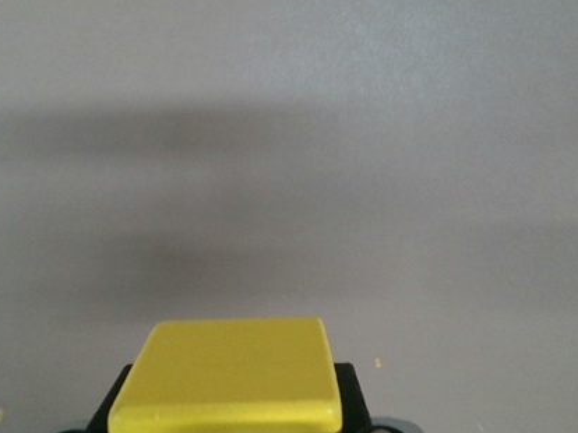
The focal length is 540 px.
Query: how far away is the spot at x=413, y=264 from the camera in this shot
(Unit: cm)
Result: about 33.0cm
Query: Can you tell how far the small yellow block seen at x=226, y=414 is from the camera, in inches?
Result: about 4.6in
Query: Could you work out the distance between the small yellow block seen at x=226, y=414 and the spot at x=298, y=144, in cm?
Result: about 21.4cm
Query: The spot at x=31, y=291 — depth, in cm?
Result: about 33.0cm
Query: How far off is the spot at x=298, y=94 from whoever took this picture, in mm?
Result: about 305mm
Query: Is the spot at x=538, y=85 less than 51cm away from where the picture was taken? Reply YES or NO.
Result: YES
